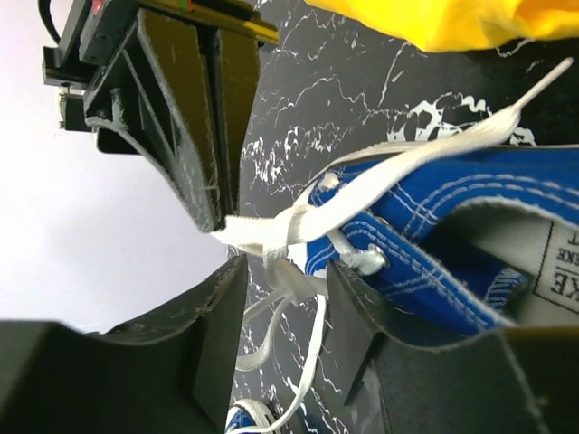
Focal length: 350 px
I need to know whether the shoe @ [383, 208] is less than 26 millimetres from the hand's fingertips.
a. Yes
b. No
b
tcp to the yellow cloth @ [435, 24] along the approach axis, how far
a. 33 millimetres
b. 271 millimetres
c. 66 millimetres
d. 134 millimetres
c
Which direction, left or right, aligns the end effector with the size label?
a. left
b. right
b
